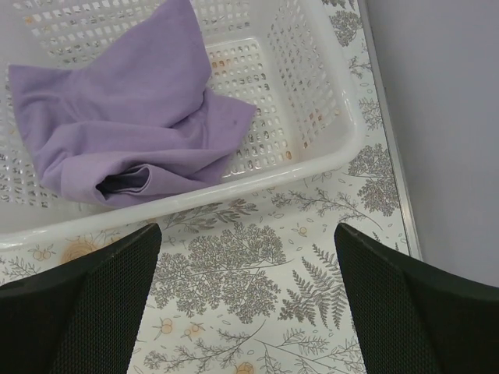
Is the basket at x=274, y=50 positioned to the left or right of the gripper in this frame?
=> right
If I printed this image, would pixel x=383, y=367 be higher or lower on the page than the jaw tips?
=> lower
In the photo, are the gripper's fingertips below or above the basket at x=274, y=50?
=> below
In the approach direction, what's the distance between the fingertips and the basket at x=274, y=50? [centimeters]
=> 30.2 centimeters
